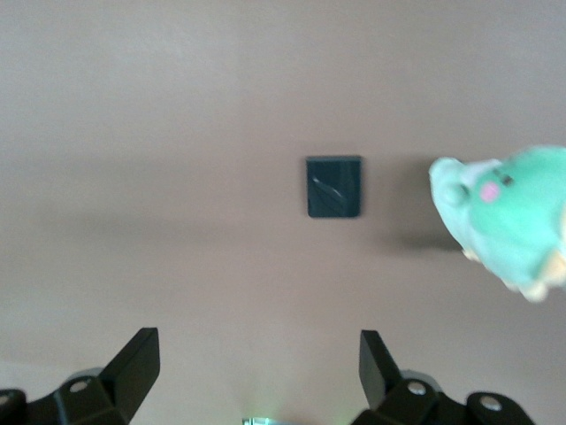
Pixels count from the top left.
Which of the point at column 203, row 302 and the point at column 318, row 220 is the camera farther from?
point at column 203, row 302
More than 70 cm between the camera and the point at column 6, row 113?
no
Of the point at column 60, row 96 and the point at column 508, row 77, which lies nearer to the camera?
point at column 508, row 77
